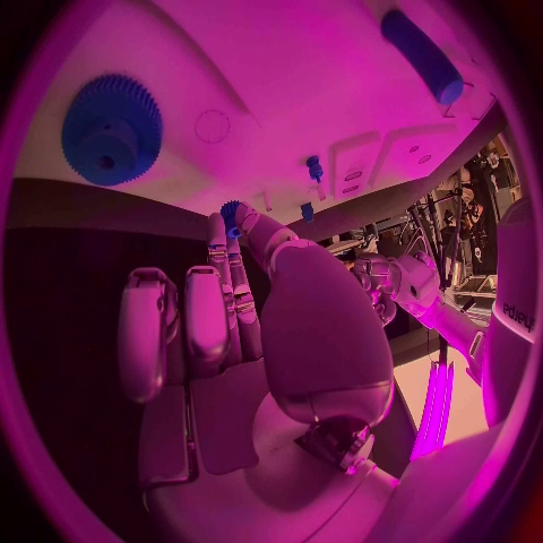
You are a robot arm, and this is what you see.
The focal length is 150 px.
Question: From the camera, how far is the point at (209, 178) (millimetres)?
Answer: 126 mm.

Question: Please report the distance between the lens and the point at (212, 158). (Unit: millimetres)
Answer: 106 mm or so.

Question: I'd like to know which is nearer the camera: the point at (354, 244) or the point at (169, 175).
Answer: Looks like the point at (169, 175).

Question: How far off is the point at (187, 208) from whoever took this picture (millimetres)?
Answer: That's 157 mm.

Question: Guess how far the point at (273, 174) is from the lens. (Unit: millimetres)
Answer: 149 mm or so.

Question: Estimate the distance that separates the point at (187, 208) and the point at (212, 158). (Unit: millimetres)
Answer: ~72 mm

